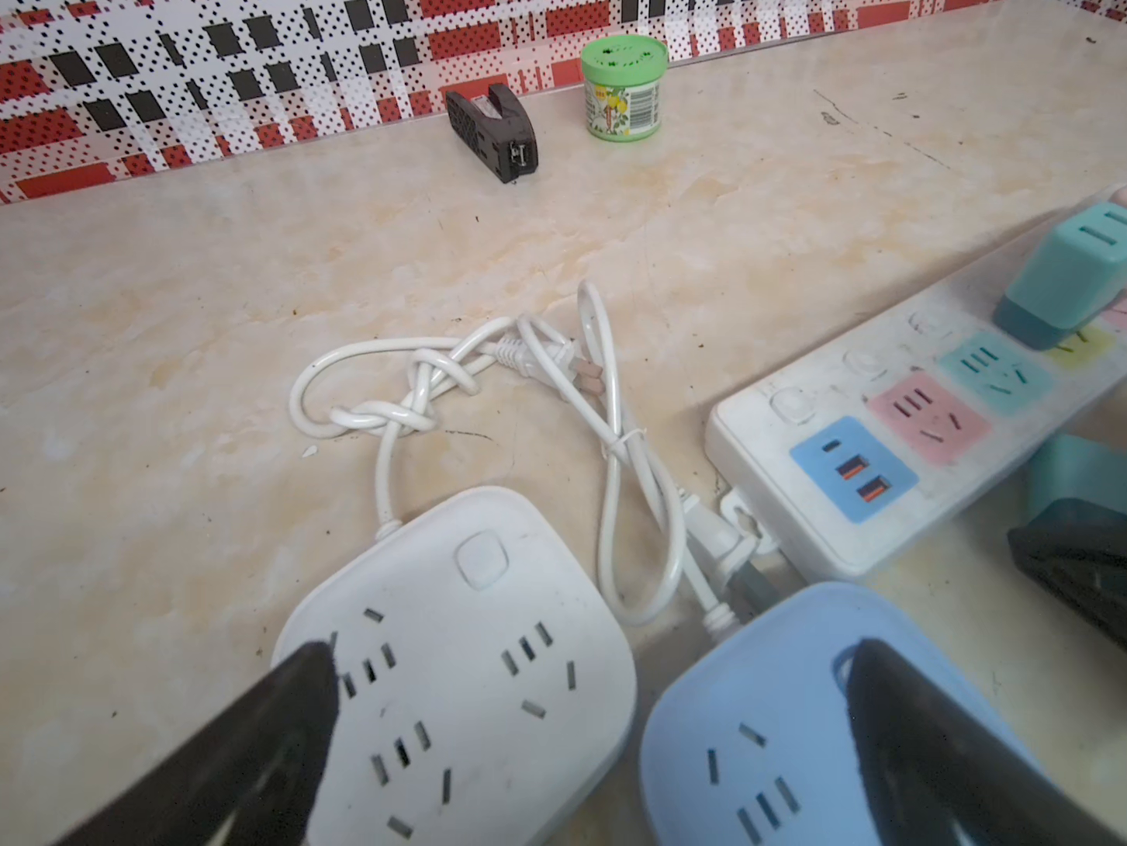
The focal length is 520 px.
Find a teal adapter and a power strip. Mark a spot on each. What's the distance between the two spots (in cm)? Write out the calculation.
Teal adapter: pixel (1100, 246), depth ≈ 19.9 cm
Power strip: pixel (862, 443), depth ≈ 20.3 cm
Gap in the image plane ≈ 11.3 cm
Depth gap = 20.3 - 19.9 = 0.4 cm
Distance = √(gap in the image plane² + depth gap²) = √(11.3² + 0.4²) = 11.3 cm
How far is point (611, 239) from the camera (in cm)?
34.4
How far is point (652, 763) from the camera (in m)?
0.144
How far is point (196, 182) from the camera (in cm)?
41.6
